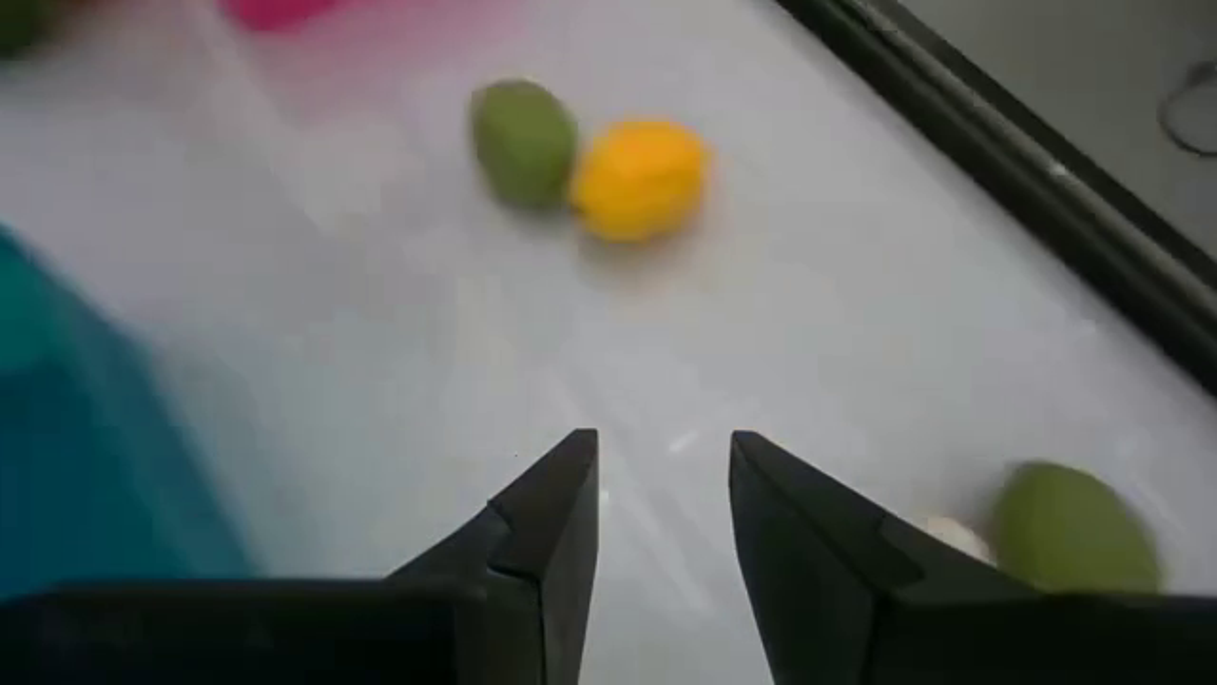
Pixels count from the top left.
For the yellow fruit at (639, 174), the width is 5.8 cm.
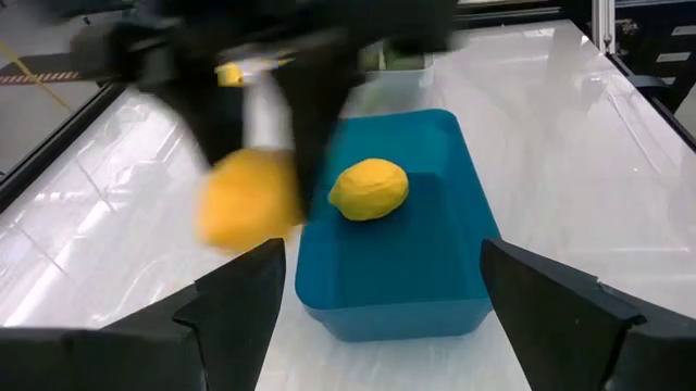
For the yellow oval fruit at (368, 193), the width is 6.4 cm.
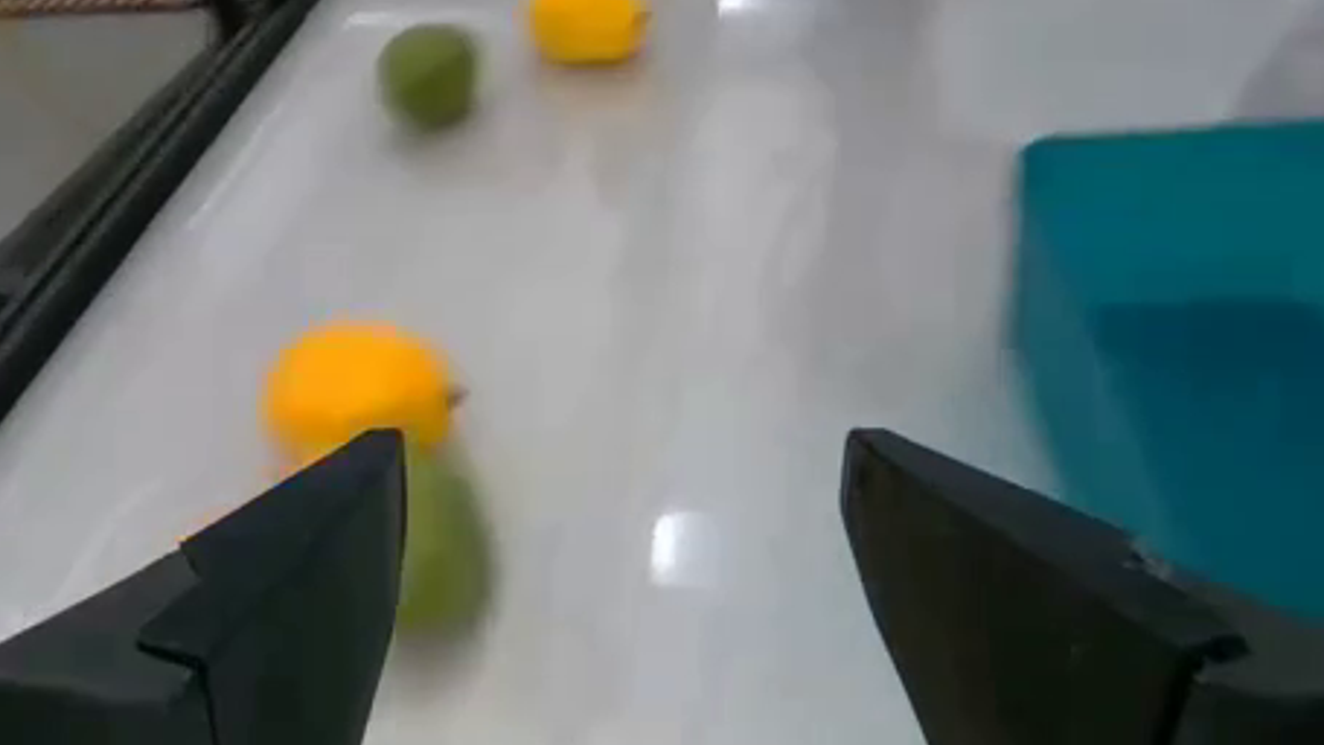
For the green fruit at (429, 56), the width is 4.8 cm.
